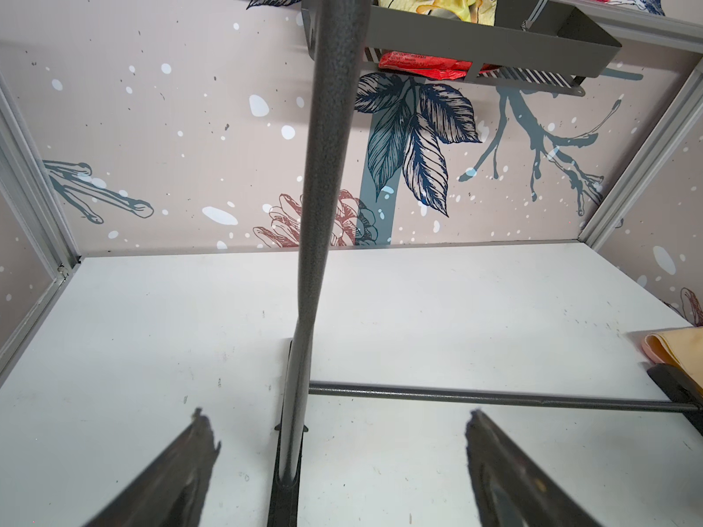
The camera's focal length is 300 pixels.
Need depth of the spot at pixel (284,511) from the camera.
27.3 centimeters

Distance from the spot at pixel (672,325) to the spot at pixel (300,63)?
81.8 centimeters

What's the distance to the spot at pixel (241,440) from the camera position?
32.7 centimeters

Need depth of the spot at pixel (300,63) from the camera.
45.8 centimeters

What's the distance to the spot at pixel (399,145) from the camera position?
58.6 centimeters

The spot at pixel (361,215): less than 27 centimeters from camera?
No

